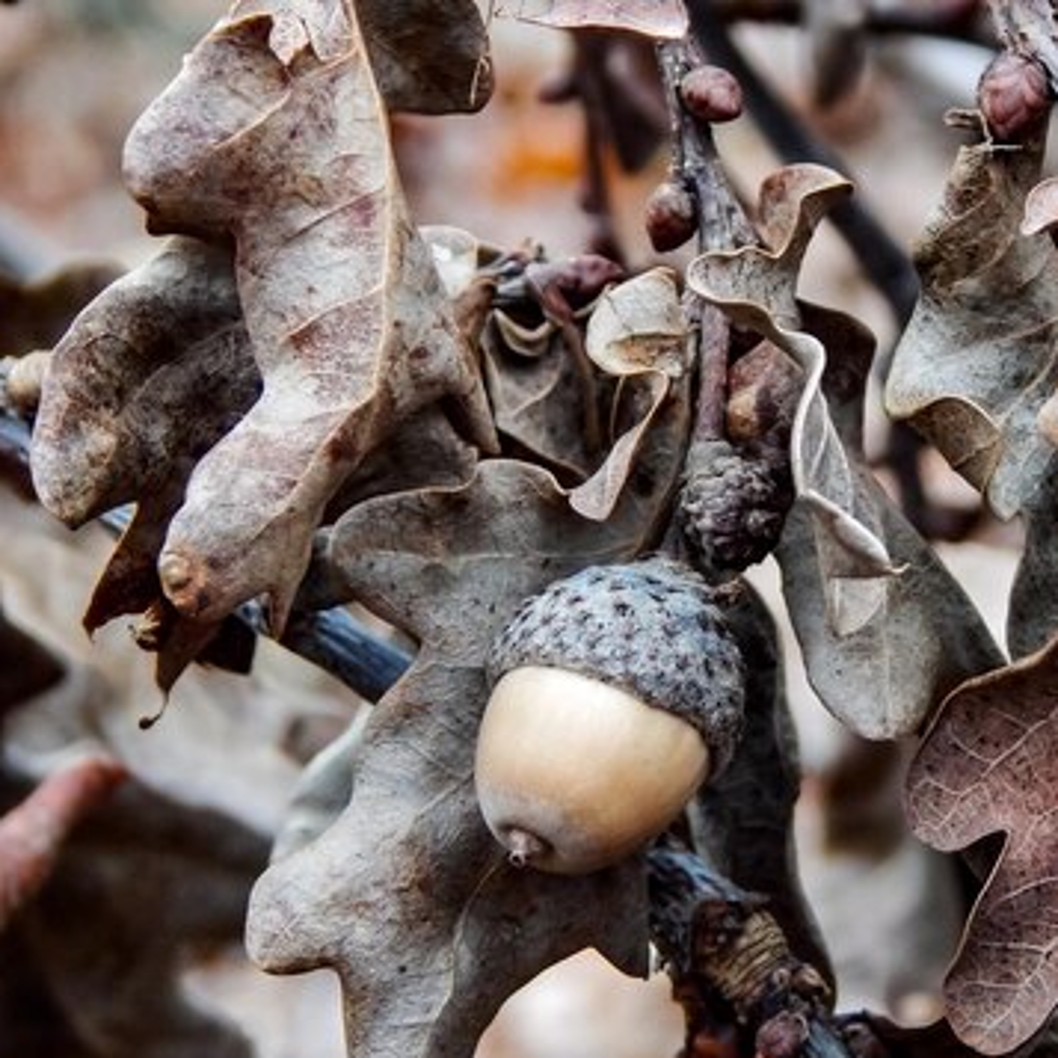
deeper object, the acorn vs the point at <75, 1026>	the point at <75, 1026>
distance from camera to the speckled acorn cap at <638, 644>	24 centimeters
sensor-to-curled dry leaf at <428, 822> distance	25 centimeters
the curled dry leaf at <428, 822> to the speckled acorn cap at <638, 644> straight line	2 centimeters
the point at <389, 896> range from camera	25 centimeters
